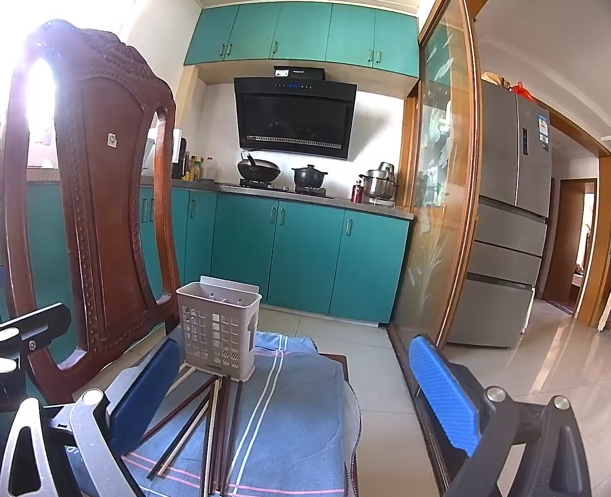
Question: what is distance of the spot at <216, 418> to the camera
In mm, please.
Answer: ~337 mm.

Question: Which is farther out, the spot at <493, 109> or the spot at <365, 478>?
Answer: The spot at <493, 109>.

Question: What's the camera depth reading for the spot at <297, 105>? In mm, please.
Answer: ~1858 mm.

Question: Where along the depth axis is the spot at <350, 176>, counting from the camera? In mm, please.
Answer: ~2163 mm.

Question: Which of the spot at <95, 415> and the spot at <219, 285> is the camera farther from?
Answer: The spot at <219, 285>.

